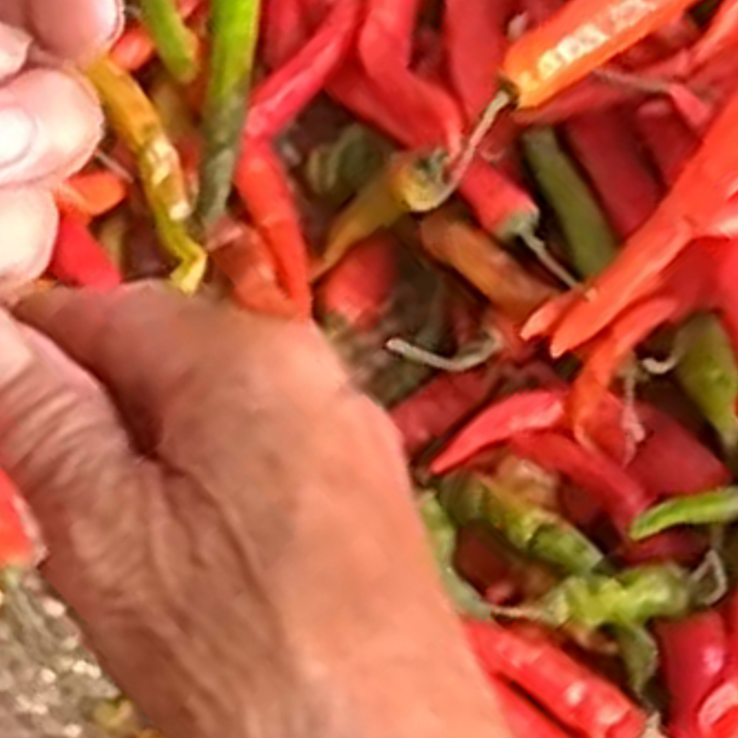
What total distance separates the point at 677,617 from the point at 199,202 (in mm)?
167

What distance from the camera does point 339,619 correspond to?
23.5cm

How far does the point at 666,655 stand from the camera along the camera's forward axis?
15.64 inches

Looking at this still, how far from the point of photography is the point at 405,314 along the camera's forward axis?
0.477 meters

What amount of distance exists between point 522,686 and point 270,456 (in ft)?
0.522

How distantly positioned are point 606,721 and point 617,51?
17.1 centimetres

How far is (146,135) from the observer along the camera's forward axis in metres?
0.447

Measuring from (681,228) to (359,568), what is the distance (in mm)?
178

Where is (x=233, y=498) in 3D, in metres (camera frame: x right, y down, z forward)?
(-0.021, 0.020, 0.245)

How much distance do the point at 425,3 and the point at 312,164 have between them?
5.8 centimetres

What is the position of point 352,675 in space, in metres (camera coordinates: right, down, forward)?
(-0.002, 0.044, 0.230)

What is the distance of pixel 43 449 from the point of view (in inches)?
10.44

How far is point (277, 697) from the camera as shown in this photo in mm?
230

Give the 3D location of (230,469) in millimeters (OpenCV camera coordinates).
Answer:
(-21, 15, 248)

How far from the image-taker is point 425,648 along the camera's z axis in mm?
239

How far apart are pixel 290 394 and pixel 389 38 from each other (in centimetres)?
23.5

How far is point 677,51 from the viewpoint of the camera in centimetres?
43.9

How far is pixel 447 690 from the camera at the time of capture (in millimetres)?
235
